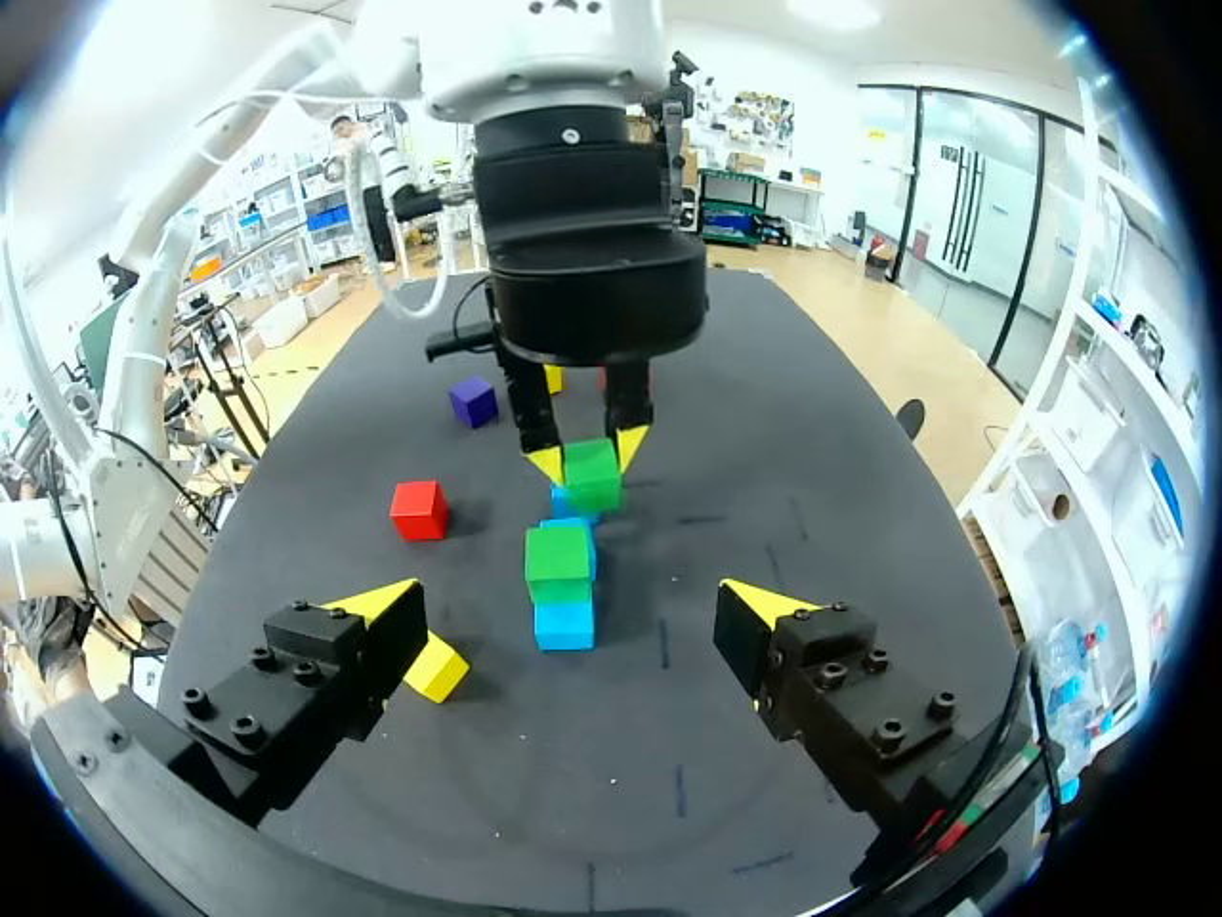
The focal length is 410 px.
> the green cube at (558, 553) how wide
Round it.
Just about 3 centimeters.
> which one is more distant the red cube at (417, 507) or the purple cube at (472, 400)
I'd go with the purple cube.
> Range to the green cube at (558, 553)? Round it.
Roughly 19 centimeters.
